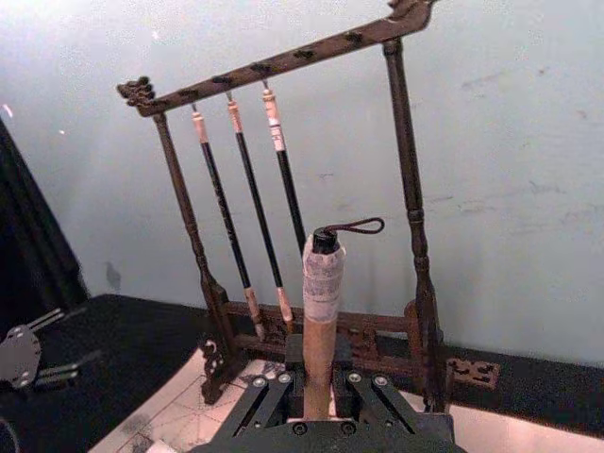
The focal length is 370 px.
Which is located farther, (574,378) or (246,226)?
(246,226)

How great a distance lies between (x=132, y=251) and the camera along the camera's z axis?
76.7 centimetres

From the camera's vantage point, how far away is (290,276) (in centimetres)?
54.8

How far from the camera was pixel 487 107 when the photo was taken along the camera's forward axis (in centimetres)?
33.3

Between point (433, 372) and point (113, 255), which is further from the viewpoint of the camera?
point (113, 255)

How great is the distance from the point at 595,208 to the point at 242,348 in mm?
396

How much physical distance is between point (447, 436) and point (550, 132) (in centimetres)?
26.0

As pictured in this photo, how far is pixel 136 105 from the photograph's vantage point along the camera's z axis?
0.392 metres

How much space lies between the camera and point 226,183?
547mm

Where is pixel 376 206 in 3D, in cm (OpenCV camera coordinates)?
(8.8, -2.4, 43.1)

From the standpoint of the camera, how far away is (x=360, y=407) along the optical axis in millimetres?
128

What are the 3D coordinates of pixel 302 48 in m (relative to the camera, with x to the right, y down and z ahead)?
(0.002, -0.133, 0.277)

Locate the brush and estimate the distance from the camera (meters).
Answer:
(320,312), 0.126 meters

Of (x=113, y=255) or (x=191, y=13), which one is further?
(x=113, y=255)

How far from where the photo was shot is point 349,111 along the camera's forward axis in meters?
0.404

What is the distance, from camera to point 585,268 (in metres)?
0.340

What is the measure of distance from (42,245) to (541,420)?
100.3 centimetres

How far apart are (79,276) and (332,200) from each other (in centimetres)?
79.3
